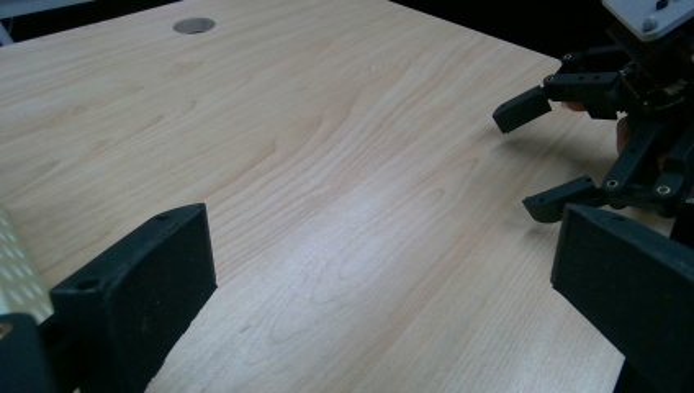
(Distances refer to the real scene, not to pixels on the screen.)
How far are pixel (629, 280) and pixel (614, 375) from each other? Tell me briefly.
Around 15.0 cm.
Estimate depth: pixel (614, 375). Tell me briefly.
Estimated at 17.6 cm.
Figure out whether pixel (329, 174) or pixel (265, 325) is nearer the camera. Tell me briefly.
Should be pixel (265, 325).
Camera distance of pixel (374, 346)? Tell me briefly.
18.2 cm.
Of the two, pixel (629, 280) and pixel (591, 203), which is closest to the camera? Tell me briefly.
Pixel (629, 280) is nearer the lens.
